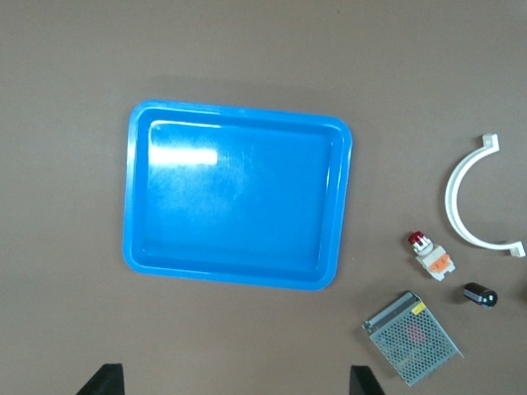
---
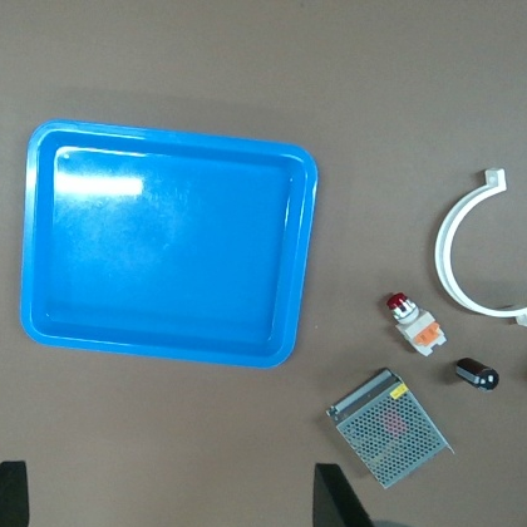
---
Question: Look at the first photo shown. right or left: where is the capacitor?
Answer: right

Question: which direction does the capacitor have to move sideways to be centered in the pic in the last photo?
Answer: left

